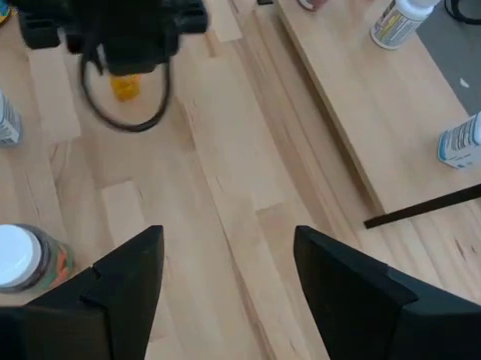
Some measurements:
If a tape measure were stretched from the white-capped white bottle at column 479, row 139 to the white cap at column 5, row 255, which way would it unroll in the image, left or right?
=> left
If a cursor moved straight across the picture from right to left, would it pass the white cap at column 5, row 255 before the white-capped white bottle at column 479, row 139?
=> no
